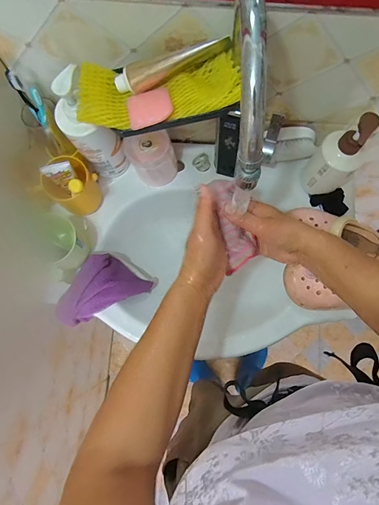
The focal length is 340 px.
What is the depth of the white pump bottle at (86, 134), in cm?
55.3
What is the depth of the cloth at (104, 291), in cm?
66.4
